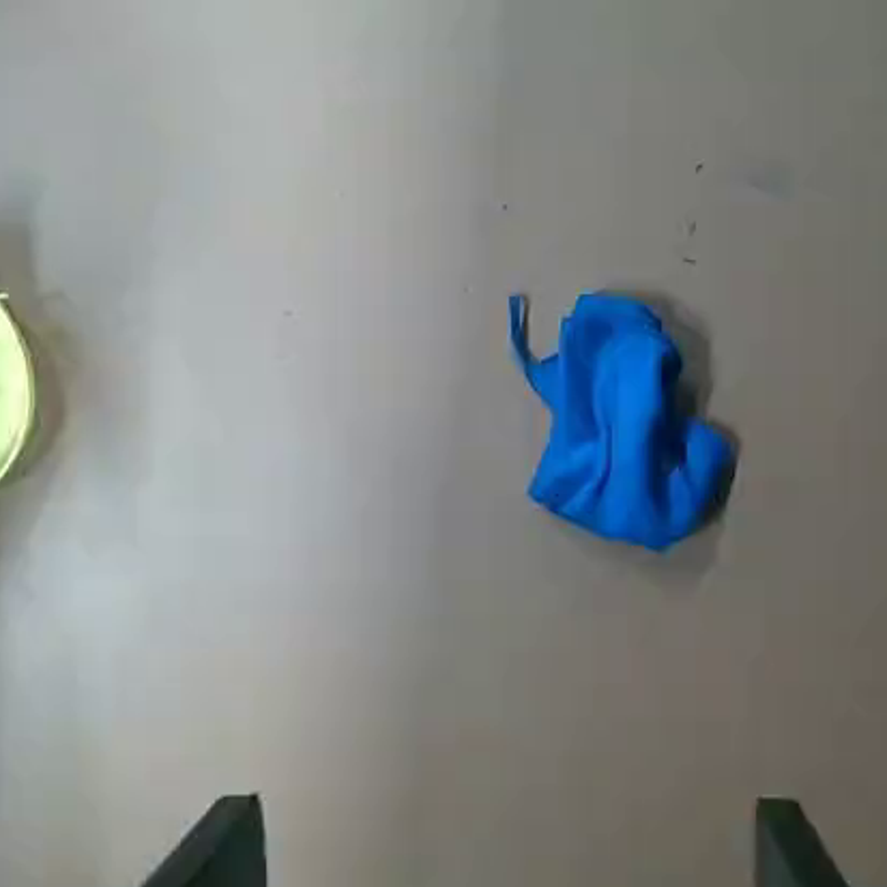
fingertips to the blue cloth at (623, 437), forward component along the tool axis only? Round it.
~36 cm.
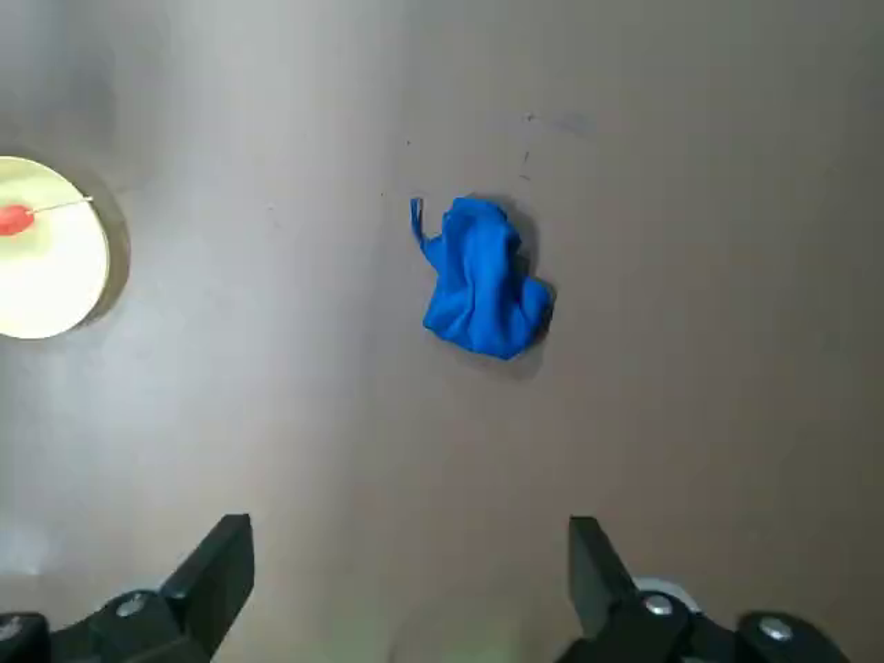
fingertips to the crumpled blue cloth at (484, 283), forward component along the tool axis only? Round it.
~37 cm.
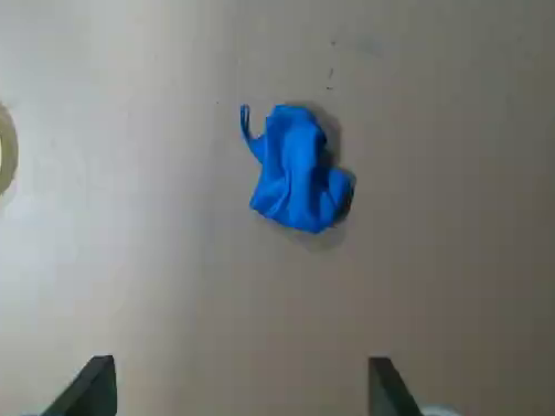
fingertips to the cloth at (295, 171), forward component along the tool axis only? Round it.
~37 cm.
